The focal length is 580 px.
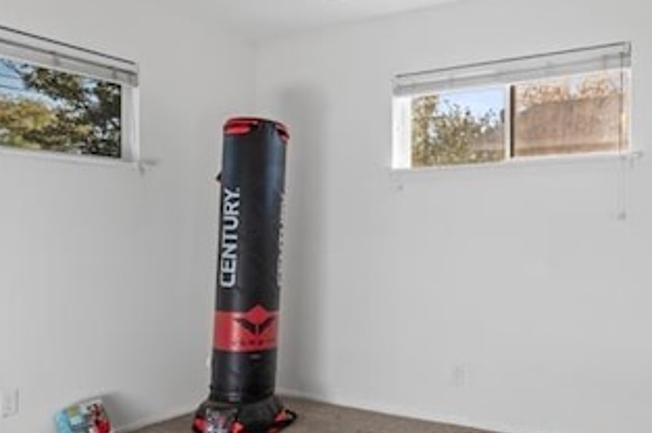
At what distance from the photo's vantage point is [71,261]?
3455 millimetres

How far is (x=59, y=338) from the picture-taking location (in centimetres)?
340

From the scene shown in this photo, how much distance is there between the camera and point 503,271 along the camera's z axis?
3.20 meters

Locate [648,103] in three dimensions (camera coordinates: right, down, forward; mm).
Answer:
(1656, -591, 2691)

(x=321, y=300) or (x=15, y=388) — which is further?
(x=321, y=300)

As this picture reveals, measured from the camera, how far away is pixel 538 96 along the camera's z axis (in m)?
3.15

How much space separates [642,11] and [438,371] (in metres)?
2.35

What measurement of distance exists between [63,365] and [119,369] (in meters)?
0.32

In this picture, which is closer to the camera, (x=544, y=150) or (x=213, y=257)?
(x=544, y=150)

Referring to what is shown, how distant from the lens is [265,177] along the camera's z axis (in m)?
3.51

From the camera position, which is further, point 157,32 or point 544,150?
point 157,32

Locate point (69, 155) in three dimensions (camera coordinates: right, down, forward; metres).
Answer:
(-1.31, -0.32, 3.48)

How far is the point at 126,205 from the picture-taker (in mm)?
3683

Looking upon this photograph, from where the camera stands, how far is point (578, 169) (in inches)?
115

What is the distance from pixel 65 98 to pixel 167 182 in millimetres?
690

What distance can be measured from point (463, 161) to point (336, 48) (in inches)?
48.3

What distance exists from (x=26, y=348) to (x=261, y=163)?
4.87 feet

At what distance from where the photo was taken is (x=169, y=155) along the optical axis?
3.90 meters

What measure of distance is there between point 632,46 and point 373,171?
1.74 m

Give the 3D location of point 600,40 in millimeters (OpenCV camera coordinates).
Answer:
(1471, -949, 2864)

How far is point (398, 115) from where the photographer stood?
3754 millimetres
